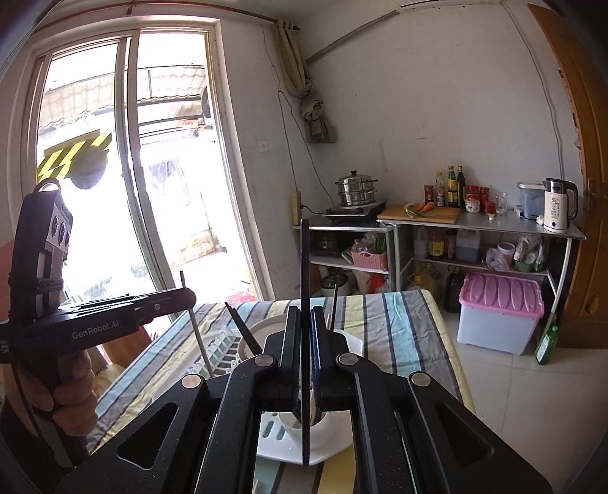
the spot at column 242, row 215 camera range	147.8 cm
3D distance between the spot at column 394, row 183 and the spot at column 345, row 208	44.4 cm
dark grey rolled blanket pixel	not visible
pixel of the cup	column 291, row 424
